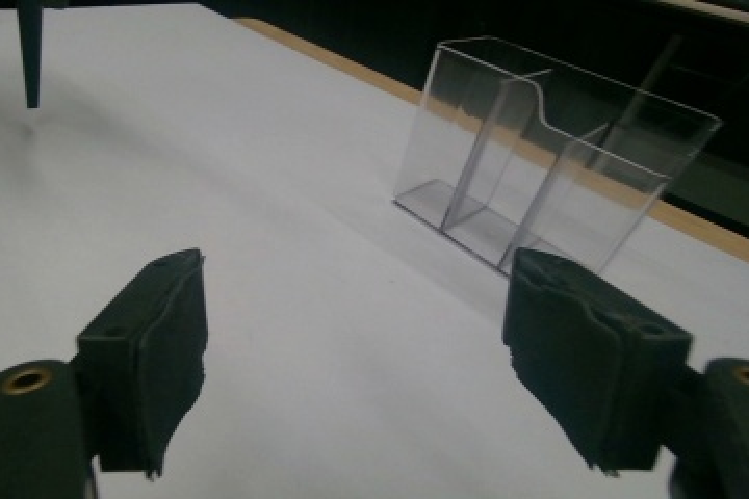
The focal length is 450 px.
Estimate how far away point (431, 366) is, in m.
0.201
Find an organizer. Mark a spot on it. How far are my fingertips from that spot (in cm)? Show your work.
Where the fingertips would meet: pixel (351, 275), depth ~ 11.2 cm
Organizer: pixel (550, 150), depth ~ 21.4 cm
Ahead = object depth - fingertip depth = 21.4 - 11.2 = 10.2 cm
Right of the fingertips ~ 10.3 cm
Down from the fingertips ~ -5.3 cm
Distance = sqrt(ahead**2 + right**2 + down**2) = sqrt(10.2**2 + 10.3**2 + (-5.3)**2) = 15.4 cm
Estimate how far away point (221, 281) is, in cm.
22.1
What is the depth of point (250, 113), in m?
0.375
